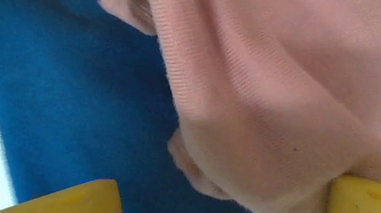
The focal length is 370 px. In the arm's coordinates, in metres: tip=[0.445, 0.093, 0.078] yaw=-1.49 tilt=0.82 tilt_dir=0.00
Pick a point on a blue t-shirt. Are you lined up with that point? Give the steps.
Blue t-shirt: at (56, 67)
Spot straight below the gripper: (223, 198)
Gap right in the image ≈ -0.058 m
Gap up in the image ≈ 0.047 m
Image right, in the arm's axes = (cos(yaw), sin(yaw)) = (cos(-1.49), sin(-1.49)) = (0.081, -0.997)
Image up, in the arm's axes = (-sin(yaw), cos(yaw)) = (0.997, 0.081)
Move = gap right · image right + gap up · image up = -0.058 · (0.081, -0.997) + 0.047 · (0.997, 0.081) = (0.042, 0.062) m
Goal = tip + move = (0.445, 0.093) + (0.042, 0.062) = (0.487, 0.155) m
Length of the move = √(0.042² + 0.062²) = 0.075 m
Lined up (within 0.02 m)? 0.075 ≥ 0.02, so no
